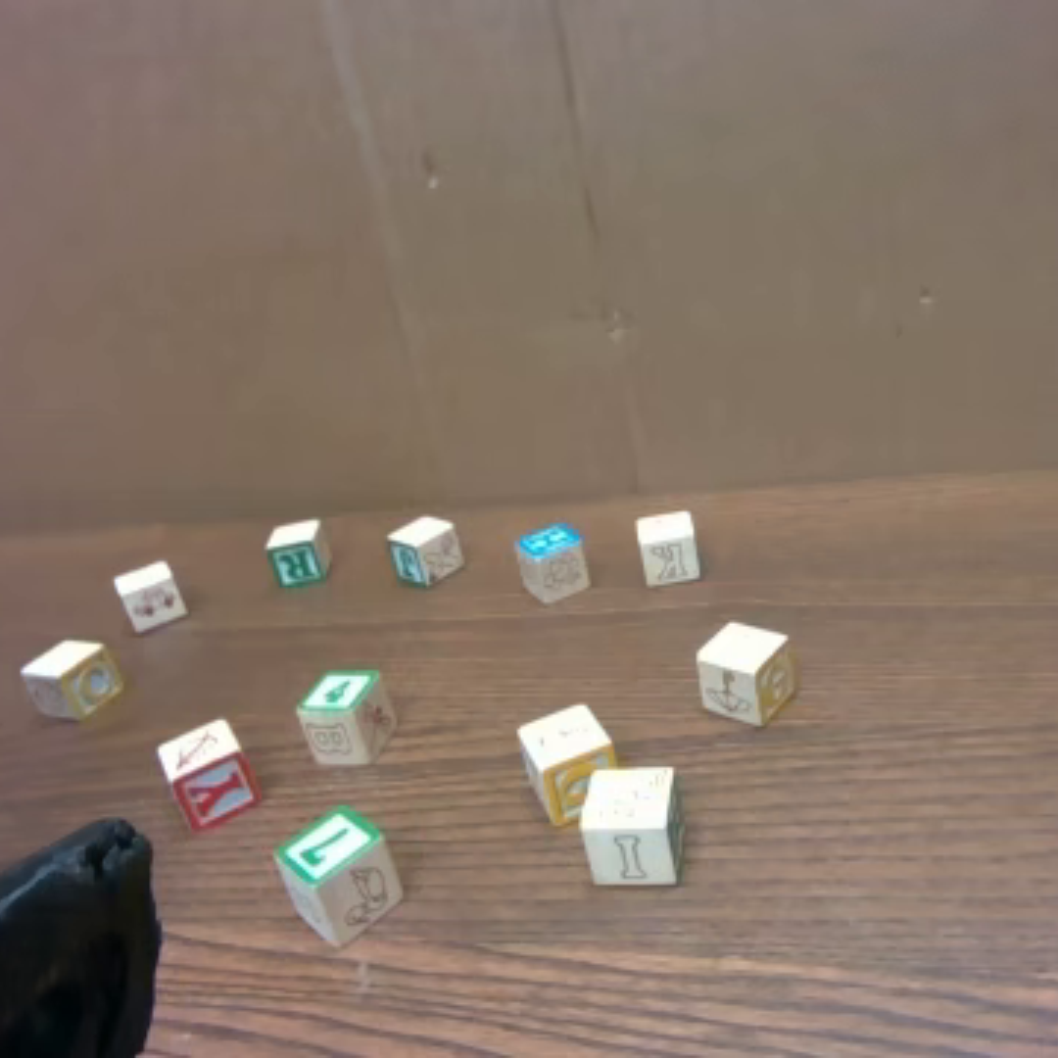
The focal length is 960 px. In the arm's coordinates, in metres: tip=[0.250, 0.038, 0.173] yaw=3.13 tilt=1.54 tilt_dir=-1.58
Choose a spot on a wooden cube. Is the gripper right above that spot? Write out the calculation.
Wooden cube: at (339, 871)
Where the gripper would land: below the image
Gap right in the image ≈ -0.134 m
Gap up in the image ≈ 0.171 m
Image right, in the arm's axes = (cos(yaw), sin(yaw)) = (cos(3.13), sin(3.13)) = (-1.000, 0.012)
Image up, in the arm's axes = (-sin(yaw), cos(yaw)) = (-0.012, -1.000)
Move = gap right × image right + gap up × image up = -0.134 × (-1.000, 0.012) + 0.171 × (-0.012, -1.000) = (0.132, -0.173) m
New position = tip + move = (0.250, 0.038) + (0.132, -0.173) = (0.382, -0.135) m
Distance to move = √(0.132² + (-0.173)²) = 0.218 m
Lined up (within 0.02 m)? 0.218 ≥ 0.02, so no
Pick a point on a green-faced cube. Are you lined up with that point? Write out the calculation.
Green-faced cube: at (345, 715)
Where the gripper would land: below the image
Gap right in the image ≈ -0.162 m
Gap up in the image ≈ 0.267 m
Image right, in the arm's axes = (cos(yaw), sin(yaw)) = (cos(3.13), sin(3.13)) = (-1.000, 0.012)
Image up, in the arm's axes = (-sin(yaw), cos(yaw)) = (-0.012, -1.000)
Move = gap right × image right + gap up × image up = -0.162 × (-1.000, 0.012) + 0.267 × (-0.012, -1.000) = (0.159, -0.269) m
New position = tip + move = (0.250, 0.038) + (0.159, -0.269) = (0.409, -0.231) m
Distance to move = √(0.159² + (-0.269)²) = 0.312 m
Lined up (within 0.02 m)? 0.312 ≥ 0.02, so no
